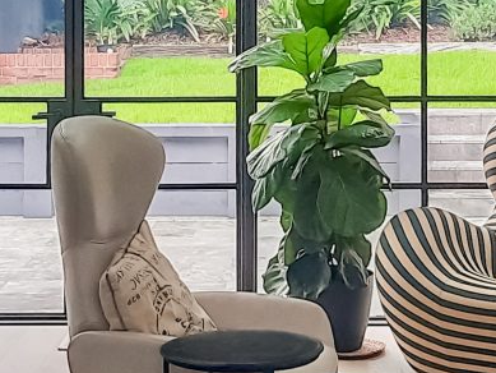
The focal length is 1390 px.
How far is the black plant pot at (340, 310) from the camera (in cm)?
643.4
